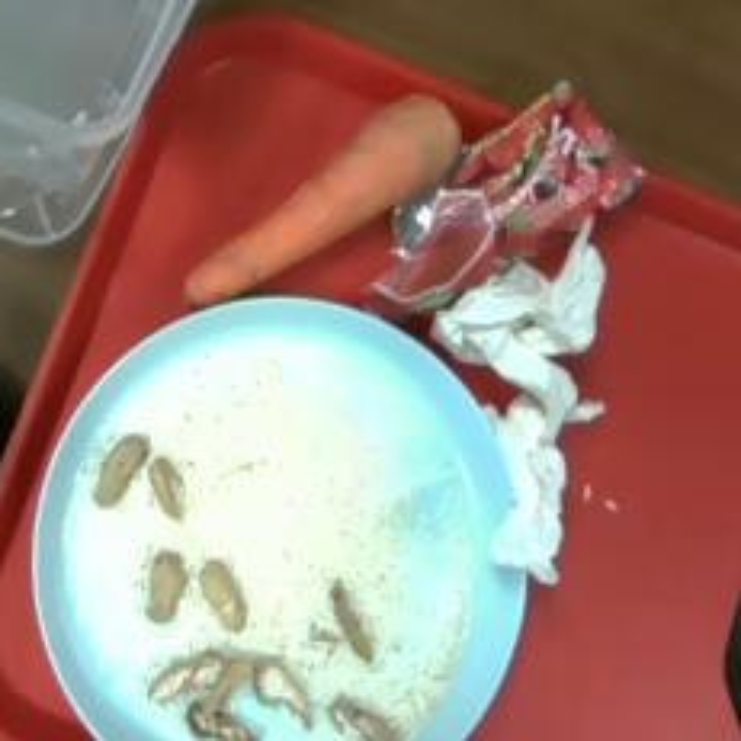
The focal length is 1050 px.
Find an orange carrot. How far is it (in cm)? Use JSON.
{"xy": [399, 158], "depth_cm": 41.2}
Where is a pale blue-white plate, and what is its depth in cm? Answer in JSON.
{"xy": [418, 405], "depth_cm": 40.7}
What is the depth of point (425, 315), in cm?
42.3
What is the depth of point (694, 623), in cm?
42.3
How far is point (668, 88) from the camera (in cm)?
48.9
